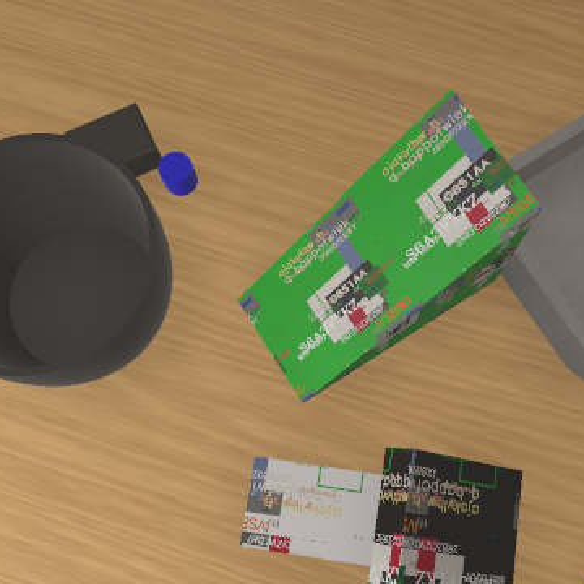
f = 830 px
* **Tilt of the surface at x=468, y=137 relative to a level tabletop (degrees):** 41
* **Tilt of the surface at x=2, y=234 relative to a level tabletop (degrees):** 76
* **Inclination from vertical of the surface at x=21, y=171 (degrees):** 3
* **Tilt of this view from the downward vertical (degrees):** 15
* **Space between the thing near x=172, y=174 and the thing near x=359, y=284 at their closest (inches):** 3
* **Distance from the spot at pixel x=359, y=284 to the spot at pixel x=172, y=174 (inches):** 6
